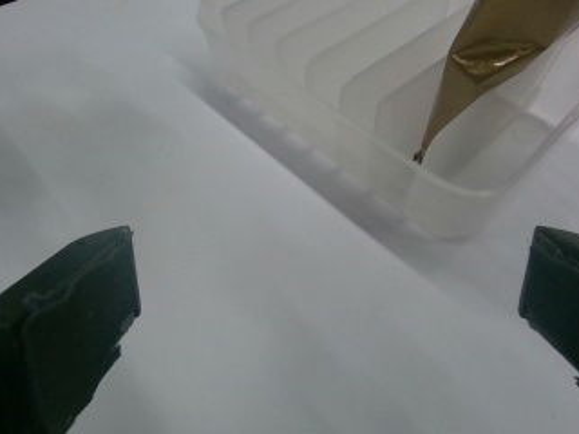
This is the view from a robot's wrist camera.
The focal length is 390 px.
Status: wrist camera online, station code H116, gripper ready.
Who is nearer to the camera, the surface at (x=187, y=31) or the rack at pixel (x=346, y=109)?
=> the rack at pixel (x=346, y=109)
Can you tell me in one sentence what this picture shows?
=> A robot gripper's dark fingers are open over a white surface, with a translucent divided tray holding a shiny gold-brown packet at the top right.
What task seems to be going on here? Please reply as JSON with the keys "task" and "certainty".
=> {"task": "possibly placing a packet into a divided tray or taking it out", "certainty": "low"}
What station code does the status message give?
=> Station code H116
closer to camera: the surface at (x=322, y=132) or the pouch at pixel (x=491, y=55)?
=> the pouch at pixel (x=491, y=55)
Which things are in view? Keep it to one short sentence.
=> A translucent divided tray, a shiny gold-brown packet, two dark gripper fingers and a white surface.
